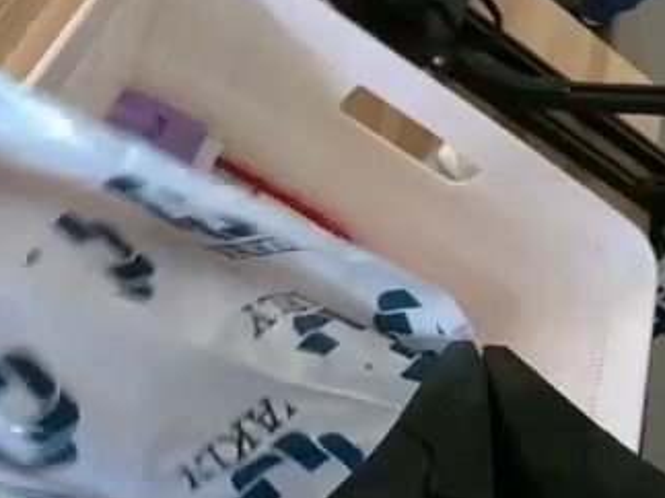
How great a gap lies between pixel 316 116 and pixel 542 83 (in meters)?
0.33

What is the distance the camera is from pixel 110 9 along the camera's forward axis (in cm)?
27.6

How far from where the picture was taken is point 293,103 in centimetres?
35.0

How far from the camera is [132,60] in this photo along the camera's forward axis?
343 mm

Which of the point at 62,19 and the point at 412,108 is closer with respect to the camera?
the point at 412,108

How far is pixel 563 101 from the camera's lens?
1.953 ft

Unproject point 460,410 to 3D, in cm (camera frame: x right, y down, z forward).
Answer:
(1.6, 2.0, 7.9)

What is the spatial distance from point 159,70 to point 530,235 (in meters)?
0.22

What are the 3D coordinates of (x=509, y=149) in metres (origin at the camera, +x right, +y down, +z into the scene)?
(0.092, -0.052, 0.337)

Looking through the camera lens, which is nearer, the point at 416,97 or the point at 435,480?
the point at 435,480

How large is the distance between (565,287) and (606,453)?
0.34 metres

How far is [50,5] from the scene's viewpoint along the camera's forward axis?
478 mm

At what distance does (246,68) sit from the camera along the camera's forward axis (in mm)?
335

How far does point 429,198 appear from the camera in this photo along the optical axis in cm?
38.6

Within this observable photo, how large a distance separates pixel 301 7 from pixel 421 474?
0.892 ft

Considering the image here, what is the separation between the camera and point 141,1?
303mm

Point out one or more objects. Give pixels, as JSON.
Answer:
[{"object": "white printed packet", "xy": [73, 363]}]
